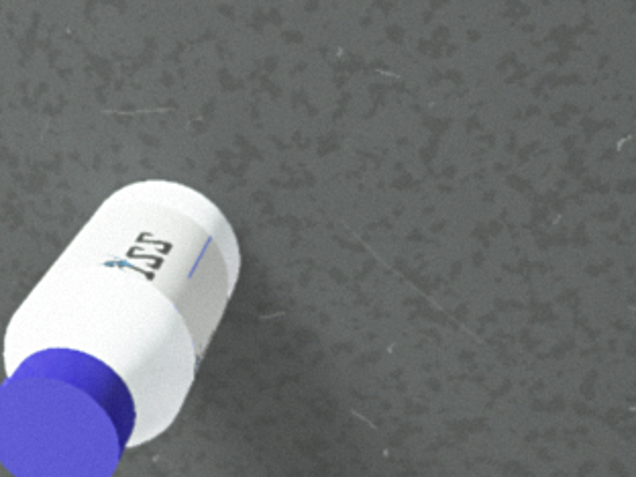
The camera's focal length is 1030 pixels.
The bottle at (113, 337) has a depth from the camera of 21.8cm.
The spot at (510, 286) has a depth from the camera of 28.3cm.
The spot at (80, 198) has a depth from the camera of 28.8cm.
The spot at (528, 329) has a depth from the camera of 28.8cm.
The spot at (115, 164) has a depth from the camera of 28.2cm.
The spot at (251, 394) has a depth from the camera of 30.7cm.
